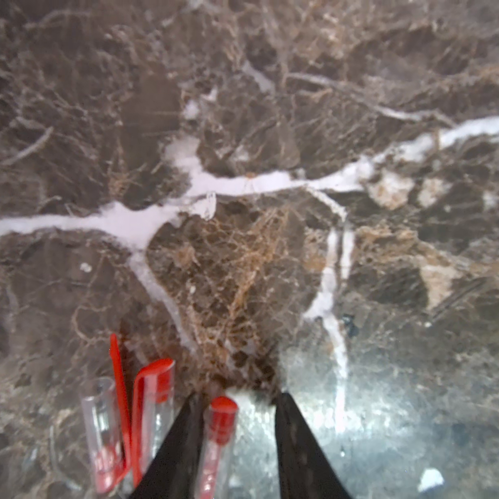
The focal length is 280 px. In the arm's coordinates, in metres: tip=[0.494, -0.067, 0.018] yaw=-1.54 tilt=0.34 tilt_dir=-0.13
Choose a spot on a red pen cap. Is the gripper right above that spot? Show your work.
Red pen cap: at (222, 406)
Where the gripper would land: (239, 398)
Gap right in the image ≈ -0.006 m
Gap up in the image ≈ 0.000 m
Image right, in the arm's axes = (cos(yaw), sin(yaw)) = (cos(-1.54), sin(-1.54)) = (0.031, -1.000)
Image up, in the arm's axes = (-sin(yaw), cos(yaw)) = (1.000, 0.031)
Move = gap right · image right + gap up · image up = -0.006 · (0.031, -1.000) + 0.000 · (1.000, 0.031) = (0.000, 0.006) m
Target = tip + move = (0.494, -0.067) + (0.000, 0.006) = (0.494, -0.061) m
Length of the move = √(0.000² + 0.006²) = 0.006 m
Lined up (within 0.02 m)? 0.006 < 0.02, so yes
